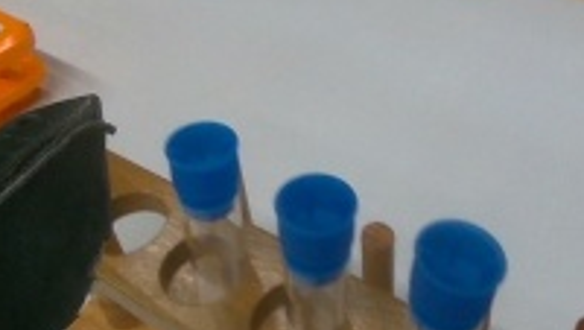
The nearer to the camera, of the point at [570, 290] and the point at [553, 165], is the point at [570, 290].
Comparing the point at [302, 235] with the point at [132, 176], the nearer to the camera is the point at [302, 235].
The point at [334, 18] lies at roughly 39.4 cm from the camera.
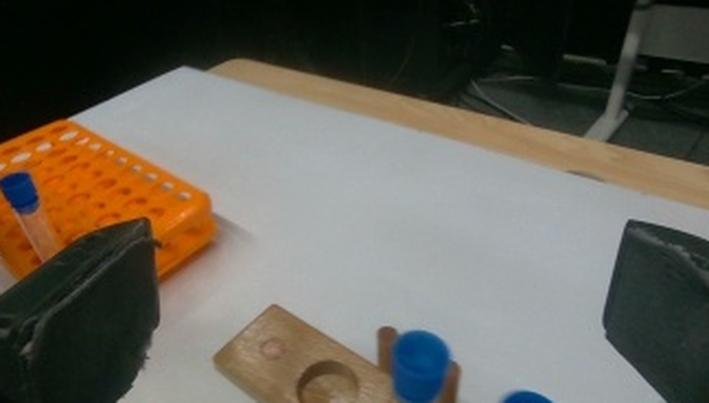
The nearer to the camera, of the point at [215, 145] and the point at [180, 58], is the point at [215, 145].
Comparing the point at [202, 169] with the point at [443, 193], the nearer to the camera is the point at [443, 193].
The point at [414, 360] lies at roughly 13.2 cm from the camera.
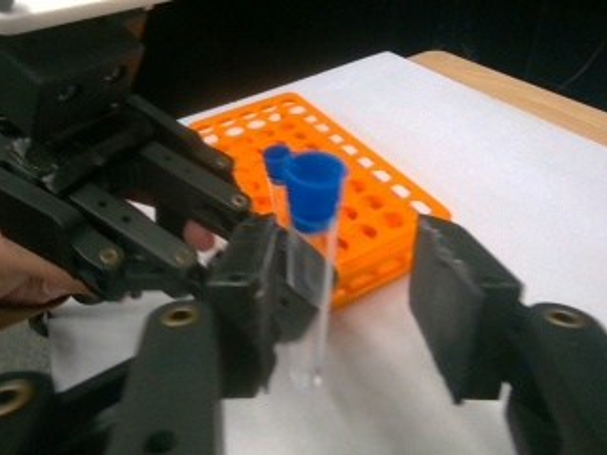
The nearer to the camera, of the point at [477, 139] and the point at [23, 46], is the point at [23, 46].
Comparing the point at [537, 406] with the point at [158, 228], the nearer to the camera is the point at [537, 406].
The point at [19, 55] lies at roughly 12.9 cm from the camera.
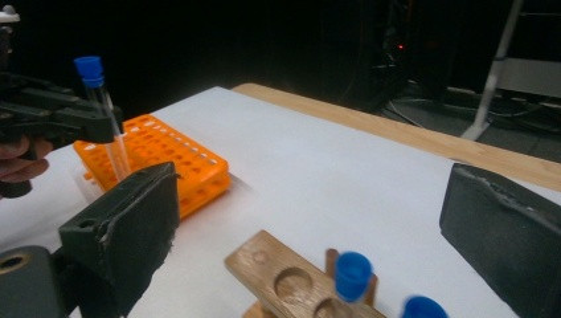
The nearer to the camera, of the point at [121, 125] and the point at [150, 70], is the point at [121, 125].
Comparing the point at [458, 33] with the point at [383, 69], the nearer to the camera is the point at [458, 33].
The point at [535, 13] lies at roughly 133.6 cm from the camera.
